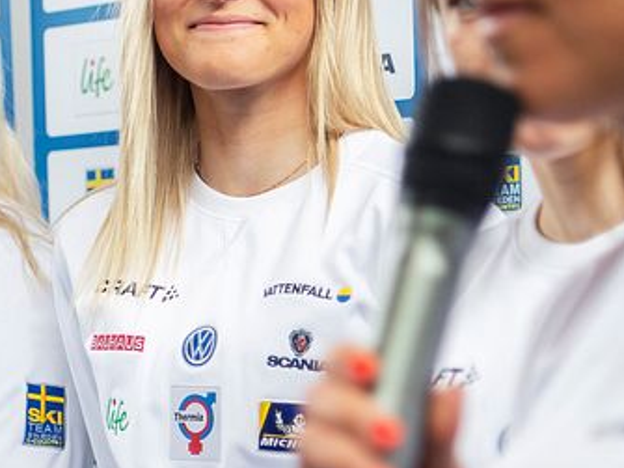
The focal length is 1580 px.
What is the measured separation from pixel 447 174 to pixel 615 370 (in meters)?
0.14

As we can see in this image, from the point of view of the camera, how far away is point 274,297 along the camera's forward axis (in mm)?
1866

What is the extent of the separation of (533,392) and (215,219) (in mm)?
1050

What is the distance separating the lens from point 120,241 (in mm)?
2007

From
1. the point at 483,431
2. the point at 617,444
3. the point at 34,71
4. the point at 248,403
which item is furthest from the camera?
the point at 34,71

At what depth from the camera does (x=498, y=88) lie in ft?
2.78

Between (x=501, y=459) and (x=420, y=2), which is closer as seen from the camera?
(x=501, y=459)

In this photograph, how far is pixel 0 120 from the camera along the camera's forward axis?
240cm

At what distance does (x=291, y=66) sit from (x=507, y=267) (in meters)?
0.50

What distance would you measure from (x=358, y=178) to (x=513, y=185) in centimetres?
58

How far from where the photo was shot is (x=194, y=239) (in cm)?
198

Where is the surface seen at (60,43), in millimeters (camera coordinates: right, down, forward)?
(-466, -352, 2902)

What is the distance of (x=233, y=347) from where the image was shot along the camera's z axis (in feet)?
6.10

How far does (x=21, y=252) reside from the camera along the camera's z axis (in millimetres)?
2231

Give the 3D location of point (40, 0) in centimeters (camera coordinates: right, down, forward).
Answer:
(-51, -44, 293)

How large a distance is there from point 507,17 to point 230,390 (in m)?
1.08

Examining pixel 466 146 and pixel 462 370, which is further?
pixel 462 370

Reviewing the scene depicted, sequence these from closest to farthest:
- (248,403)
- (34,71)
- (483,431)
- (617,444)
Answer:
(617,444) < (483,431) < (248,403) < (34,71)

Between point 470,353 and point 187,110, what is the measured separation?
0.64m

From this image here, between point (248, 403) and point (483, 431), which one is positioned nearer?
point (483, 431)

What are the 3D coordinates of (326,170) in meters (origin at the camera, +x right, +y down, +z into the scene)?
(0.02, -0.08, 1.91)

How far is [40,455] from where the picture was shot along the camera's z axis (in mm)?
2083

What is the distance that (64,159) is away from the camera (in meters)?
2.93
